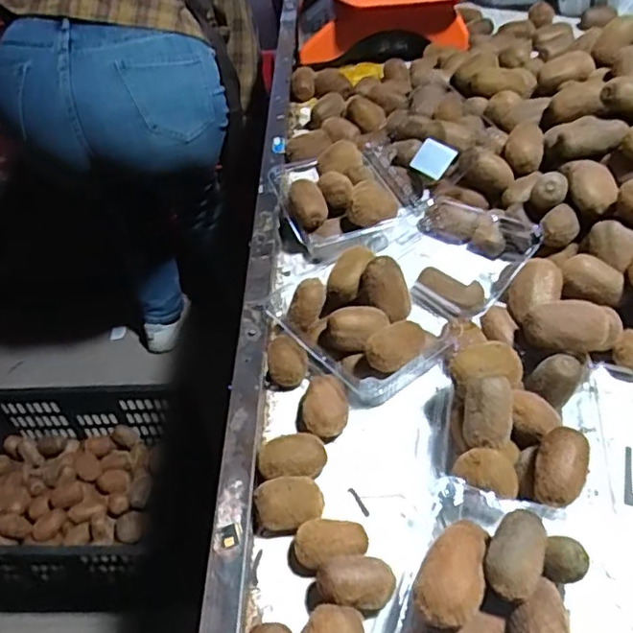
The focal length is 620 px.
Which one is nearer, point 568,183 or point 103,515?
point 568,183

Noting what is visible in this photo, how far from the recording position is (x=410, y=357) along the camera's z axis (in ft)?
1.85

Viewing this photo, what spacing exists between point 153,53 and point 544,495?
0.89 meters

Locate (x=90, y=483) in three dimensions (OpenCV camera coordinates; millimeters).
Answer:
(-454, 336, 1242)

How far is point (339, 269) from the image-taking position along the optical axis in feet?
2.07

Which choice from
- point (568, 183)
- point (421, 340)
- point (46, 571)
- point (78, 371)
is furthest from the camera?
point (78, 371)

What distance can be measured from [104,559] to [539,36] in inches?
45.62

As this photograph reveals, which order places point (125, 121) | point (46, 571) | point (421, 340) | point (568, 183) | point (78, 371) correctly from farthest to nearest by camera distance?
1. point (78, 371)
2. point (46, 571)
3. point (125, 121)
4. point (568, 183)
5. point (421, 340)

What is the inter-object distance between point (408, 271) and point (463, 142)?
18.0 centimetres

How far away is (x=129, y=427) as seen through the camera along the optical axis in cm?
131.4

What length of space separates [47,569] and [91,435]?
0.29 meters

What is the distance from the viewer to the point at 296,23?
1.14m

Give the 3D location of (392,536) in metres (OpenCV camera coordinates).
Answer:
(0.063, 0.181, 0.509)

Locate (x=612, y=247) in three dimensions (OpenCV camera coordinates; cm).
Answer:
(29.4, -6.8, 61.4)

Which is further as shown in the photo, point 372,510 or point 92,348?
point 92,348

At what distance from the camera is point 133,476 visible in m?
1.25

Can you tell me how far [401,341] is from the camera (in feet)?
1.81

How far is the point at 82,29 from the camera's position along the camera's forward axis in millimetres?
991

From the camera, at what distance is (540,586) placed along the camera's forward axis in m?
0.42

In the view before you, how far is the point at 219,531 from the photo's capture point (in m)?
0.49

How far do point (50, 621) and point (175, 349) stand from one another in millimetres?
710

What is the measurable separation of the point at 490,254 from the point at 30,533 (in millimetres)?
1004

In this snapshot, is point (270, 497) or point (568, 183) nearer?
point (270, 497)
